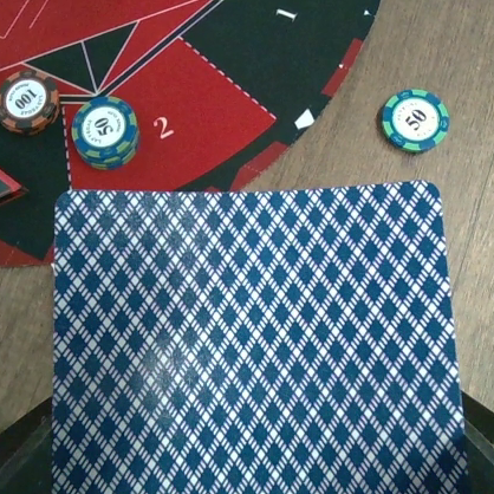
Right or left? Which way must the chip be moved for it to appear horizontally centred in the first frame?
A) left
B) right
A
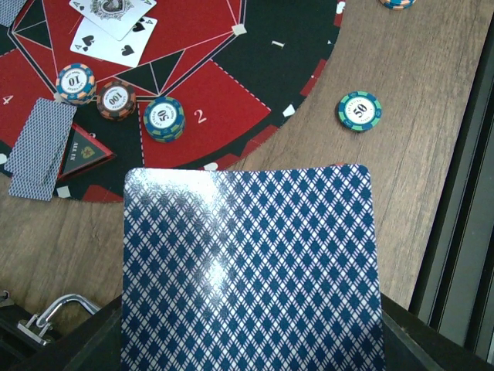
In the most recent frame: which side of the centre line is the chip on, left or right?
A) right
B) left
A
